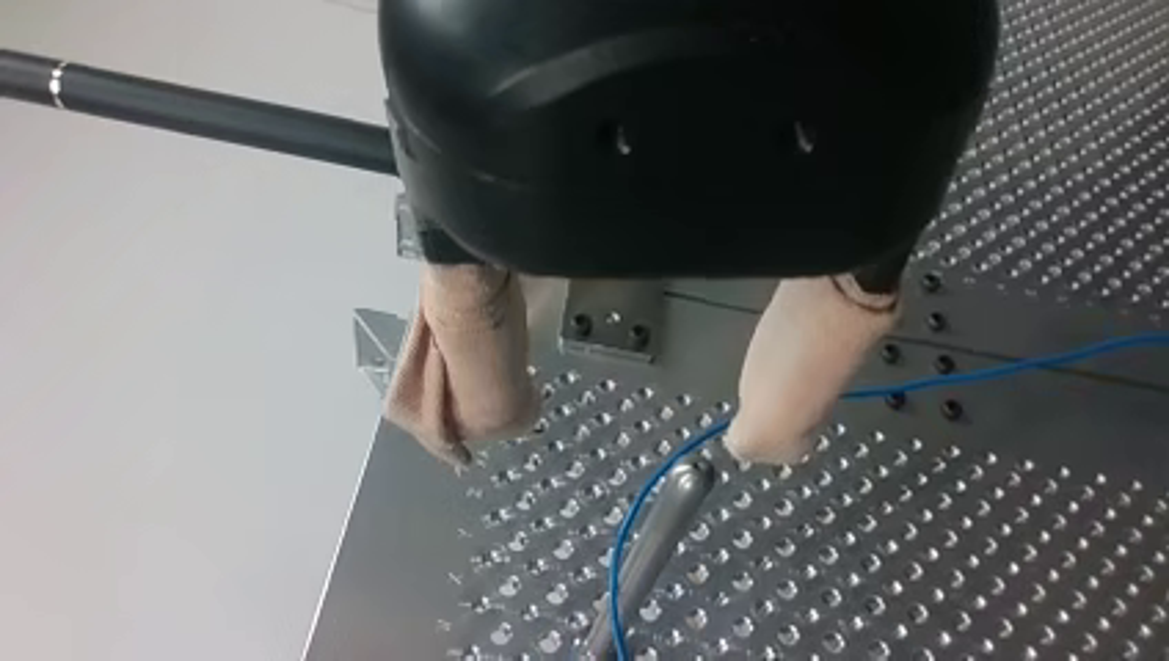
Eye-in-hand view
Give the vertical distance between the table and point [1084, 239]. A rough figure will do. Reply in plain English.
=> It's 0 cm up.
